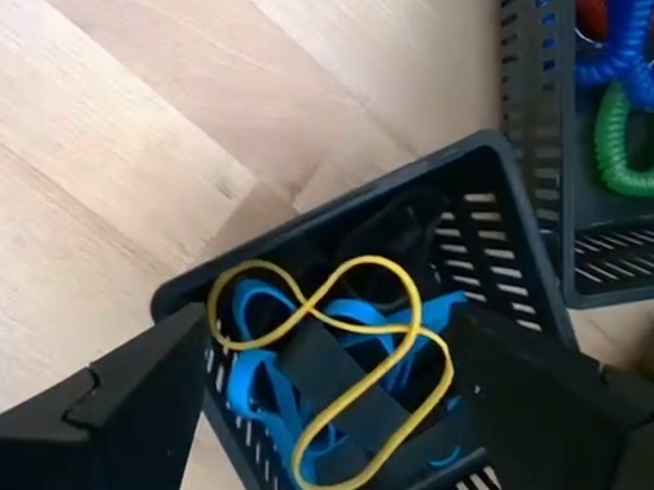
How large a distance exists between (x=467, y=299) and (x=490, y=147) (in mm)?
72

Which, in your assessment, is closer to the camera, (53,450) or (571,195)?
(53,450)

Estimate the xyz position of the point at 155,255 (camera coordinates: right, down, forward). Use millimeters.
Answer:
(-63, 4, 179)

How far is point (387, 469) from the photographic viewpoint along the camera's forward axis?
192 mm

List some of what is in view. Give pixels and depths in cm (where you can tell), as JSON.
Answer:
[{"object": "yellow rubber band", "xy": [370, 379]}, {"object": "small black tray", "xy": [500, 173], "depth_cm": 15.3}]

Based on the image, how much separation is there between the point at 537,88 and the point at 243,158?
0.104m

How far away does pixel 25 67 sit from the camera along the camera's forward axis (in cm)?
15.9

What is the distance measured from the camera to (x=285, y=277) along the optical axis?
162 millimetres

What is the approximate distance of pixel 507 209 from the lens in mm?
159

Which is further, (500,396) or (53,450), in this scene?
(500,396)

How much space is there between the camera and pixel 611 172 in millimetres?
216

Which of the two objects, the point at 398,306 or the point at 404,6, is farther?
the point at 404,6

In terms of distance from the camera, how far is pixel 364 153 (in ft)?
0.642

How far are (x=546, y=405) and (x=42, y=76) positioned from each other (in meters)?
0.173

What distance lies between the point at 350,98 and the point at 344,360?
97 millimetres

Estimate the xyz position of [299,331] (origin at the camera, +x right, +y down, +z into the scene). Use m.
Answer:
(-0.009, 0.027, 0.158)

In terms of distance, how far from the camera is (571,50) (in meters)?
0.157

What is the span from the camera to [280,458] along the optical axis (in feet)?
0.559
